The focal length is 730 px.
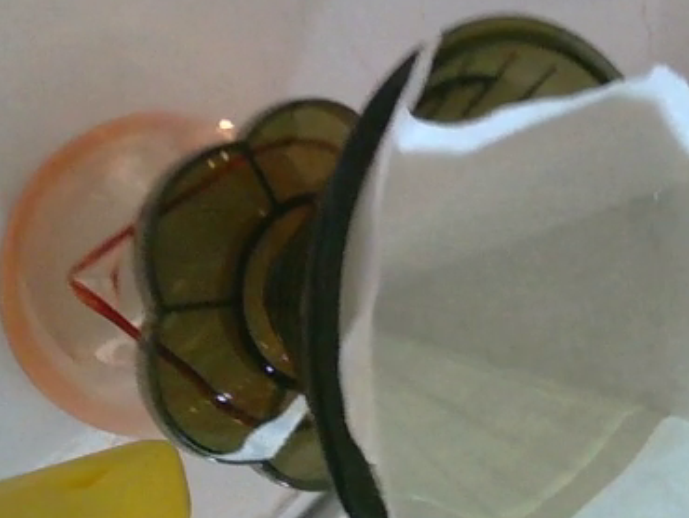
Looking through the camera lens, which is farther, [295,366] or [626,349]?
[295,366]

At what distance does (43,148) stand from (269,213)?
0.317 feet

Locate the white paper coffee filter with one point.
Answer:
[533, 356]

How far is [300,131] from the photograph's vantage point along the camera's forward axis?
0.186 m

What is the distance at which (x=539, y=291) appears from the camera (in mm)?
162

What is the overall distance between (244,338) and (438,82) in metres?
0.081

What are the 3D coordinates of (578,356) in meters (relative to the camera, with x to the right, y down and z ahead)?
(0.052, 0.022, 0.159)

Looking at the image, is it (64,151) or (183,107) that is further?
(183,107)

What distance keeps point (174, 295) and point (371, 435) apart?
3.12 inches

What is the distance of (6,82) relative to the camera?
23.0cm

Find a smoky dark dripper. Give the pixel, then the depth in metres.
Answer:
(244,300), 0.178 metres

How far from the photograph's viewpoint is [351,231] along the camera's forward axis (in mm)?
103

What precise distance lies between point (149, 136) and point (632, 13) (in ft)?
1.099

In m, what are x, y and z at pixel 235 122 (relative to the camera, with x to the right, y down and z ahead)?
(-0.040, -0.051, 0.276)

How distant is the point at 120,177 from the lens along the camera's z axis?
0.814ft

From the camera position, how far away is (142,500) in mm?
88

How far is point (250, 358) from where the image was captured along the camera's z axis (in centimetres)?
17.9

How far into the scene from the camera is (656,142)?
0.142 m

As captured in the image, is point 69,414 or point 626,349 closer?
point 626,349
